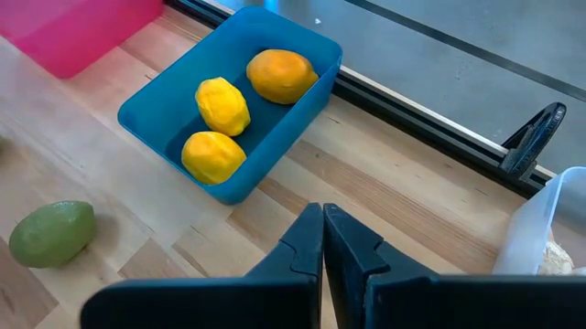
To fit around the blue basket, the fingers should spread 5.3 inches.
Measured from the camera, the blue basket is 11.3 inches away.
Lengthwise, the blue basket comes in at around 7.5 inches.
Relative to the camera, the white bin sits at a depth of 10.3 inches.
